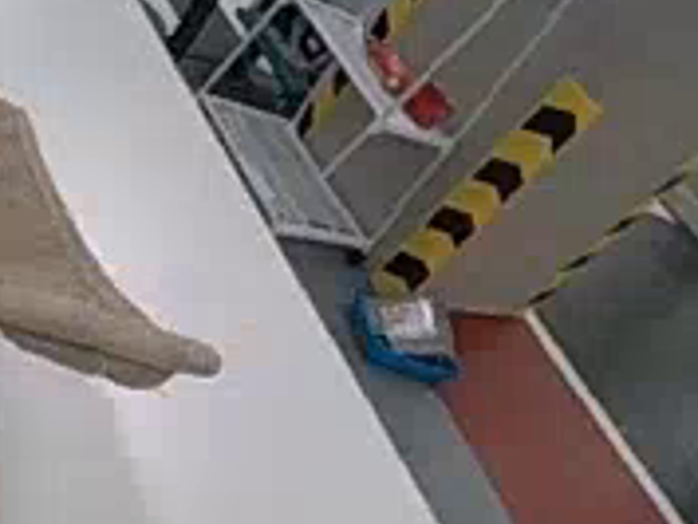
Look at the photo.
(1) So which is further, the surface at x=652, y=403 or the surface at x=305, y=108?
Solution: surface at x=652, y=403
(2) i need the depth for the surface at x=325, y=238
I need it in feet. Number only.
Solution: 7.9
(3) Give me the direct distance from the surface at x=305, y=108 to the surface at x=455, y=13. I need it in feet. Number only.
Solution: 1.9
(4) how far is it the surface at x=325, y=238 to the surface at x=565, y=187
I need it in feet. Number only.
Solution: 2.3
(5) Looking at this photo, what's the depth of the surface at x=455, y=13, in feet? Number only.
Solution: 8.2
